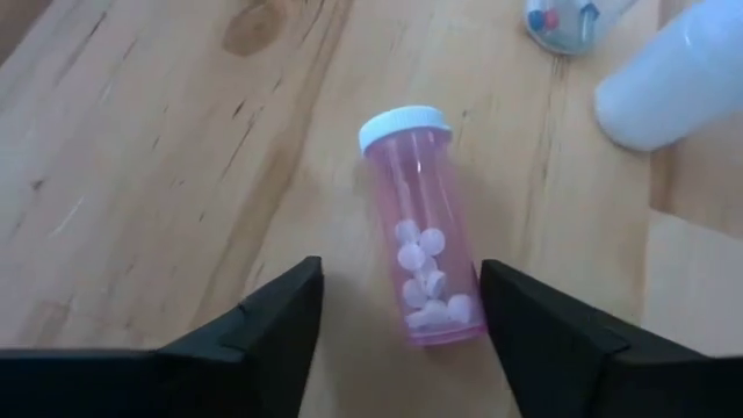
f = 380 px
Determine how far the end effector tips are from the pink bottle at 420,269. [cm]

0.8 centimeters

